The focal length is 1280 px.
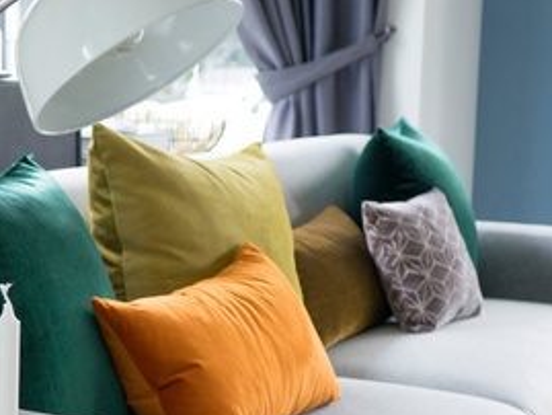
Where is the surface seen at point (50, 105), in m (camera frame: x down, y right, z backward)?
(-0.10, -0.22, -1.21)

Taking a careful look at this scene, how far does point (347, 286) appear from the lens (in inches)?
116

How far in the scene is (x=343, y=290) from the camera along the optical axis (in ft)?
9.58

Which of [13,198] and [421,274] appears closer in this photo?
[13,198]

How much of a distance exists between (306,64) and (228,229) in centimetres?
195

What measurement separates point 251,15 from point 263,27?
0.20 ft

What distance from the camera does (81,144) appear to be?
2889 mm

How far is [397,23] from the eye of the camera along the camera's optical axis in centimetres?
446

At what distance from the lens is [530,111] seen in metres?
4.72

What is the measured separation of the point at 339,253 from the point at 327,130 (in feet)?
4.76

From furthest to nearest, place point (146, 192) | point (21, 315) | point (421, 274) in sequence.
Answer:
point (421, 274) → point (146, 192) → point (21, 315)

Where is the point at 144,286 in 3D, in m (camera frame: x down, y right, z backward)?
(0.14, -0.24, -2.27)

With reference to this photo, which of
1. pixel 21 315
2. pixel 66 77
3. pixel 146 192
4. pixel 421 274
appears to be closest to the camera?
pixel 66 77

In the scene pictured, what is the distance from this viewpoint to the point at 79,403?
1.91m

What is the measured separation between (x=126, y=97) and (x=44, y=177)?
906 millimetres

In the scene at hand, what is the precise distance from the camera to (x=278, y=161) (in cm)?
315

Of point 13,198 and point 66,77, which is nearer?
point 66,77

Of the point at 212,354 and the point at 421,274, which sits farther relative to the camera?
the point at 421,274

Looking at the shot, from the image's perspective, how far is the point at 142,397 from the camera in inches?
80.2

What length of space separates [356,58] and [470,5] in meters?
0.63

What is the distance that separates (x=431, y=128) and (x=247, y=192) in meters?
2.06

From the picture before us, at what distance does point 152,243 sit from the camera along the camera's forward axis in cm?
230

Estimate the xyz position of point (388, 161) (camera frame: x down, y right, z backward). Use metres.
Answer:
(-0.12, 0.28, -3.27)
